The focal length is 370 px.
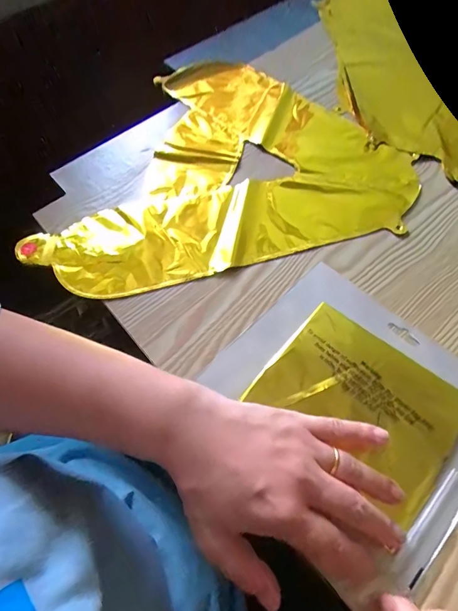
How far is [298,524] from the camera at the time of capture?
203mm

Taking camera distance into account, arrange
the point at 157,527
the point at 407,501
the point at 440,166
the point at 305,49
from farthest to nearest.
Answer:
the point at 305,49, the point at 440,166, the point at 157,527, the point at 407,501

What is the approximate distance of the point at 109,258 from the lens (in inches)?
14.23

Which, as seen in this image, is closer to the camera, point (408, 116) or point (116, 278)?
point (116, 278)

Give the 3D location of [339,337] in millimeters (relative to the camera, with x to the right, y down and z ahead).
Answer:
(93, 27, 307)

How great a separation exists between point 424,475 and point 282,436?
0.11 metres

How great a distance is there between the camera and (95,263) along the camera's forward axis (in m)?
0.36

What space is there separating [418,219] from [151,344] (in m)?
0.29

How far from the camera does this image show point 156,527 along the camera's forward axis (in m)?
0.33

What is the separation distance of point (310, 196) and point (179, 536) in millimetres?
357

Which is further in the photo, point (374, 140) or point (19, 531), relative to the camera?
point (374, 140)

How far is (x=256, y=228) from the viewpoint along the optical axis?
1.203 ft

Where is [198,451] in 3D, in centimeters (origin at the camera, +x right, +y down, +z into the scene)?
(-1.8, 8.7, 21.8)

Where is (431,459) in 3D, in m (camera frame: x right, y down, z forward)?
(0.144, 0.110, 0.261)

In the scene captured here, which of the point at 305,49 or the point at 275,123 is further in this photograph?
the point at 305,49

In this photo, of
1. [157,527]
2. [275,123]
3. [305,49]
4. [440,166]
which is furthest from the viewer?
[305,49]

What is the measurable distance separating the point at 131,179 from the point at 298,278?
223mm

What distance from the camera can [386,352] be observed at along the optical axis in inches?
11.75

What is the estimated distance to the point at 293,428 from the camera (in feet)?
0.78

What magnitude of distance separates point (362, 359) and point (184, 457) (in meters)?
0.16

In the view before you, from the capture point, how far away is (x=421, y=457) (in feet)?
0.86

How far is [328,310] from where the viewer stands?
1.055 feet

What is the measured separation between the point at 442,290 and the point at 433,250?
0.150 ft
